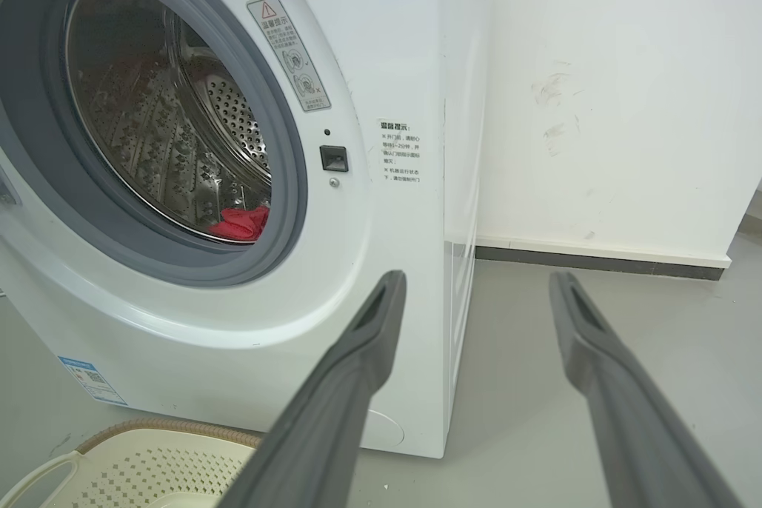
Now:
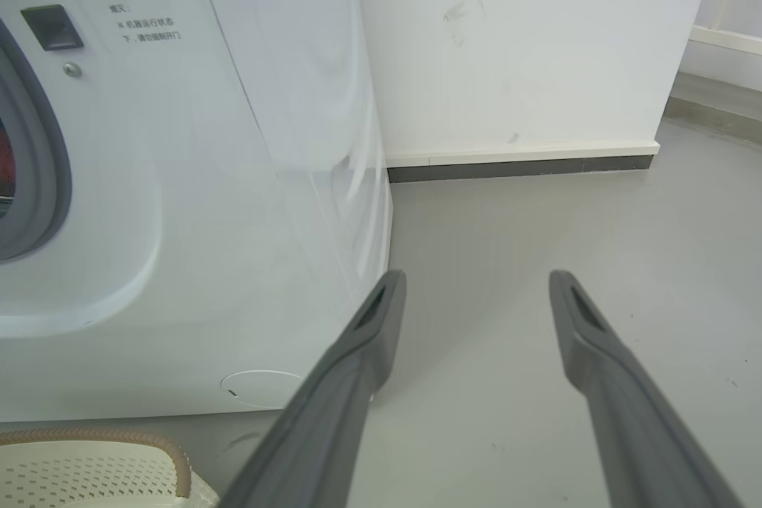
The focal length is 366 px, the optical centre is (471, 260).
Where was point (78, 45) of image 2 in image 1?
[345, 170]
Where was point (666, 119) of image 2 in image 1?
[740, 234]
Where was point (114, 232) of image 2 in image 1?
[308, 282]
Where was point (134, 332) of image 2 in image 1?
[288, 356]
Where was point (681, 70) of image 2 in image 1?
[759, 190]
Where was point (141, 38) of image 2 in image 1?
[395, 178]
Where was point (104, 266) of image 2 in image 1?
[288, 303]
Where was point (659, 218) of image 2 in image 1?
[726, 330]
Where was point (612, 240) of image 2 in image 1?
[677, 345]
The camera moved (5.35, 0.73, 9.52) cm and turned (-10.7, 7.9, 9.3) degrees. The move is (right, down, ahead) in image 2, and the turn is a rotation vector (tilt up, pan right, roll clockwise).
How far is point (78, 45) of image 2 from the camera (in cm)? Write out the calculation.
Match in image 1: (345, 170)
Lens distortion: too large to triangulate
Estimated depth: about 19.5 cm
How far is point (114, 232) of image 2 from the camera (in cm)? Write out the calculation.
Match in image 1: (308, 282)
Lens distortion: too large to triangulate
Estimated depth: about 28.8 cm
